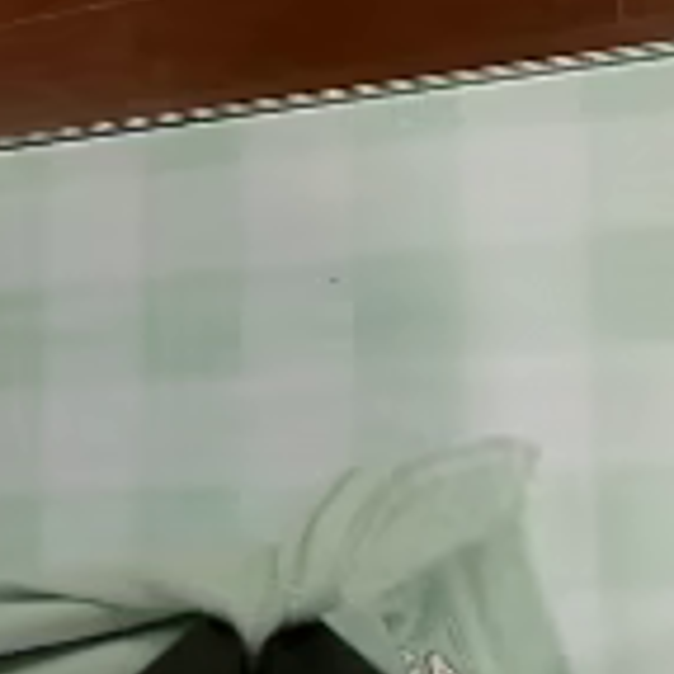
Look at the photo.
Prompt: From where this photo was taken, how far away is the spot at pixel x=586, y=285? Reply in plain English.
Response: The camera is separated from the spot at pixel x=586, y=285 by 38.4 cm.

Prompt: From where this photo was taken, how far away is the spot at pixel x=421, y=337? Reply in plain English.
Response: The camera is separated from the spot at pixel x=421, y=337 by 39.2 cm.

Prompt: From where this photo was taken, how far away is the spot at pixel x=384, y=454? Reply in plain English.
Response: The camera is separated from the spot at pixel x=384, y=454 by 38.8 cm.

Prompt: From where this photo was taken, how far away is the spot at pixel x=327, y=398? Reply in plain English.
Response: The camera is separated from the spot at pixel x=327, y=398 by 39.3 cm.

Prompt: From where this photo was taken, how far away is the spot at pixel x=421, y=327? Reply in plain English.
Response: The camera is separated from the spot at pixel x=421, y=327 by 39.2 cm.

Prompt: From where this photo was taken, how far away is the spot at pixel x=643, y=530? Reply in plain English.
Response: The camera is separated from the spot at pixel x=643, y=530 by 36.4 cm.

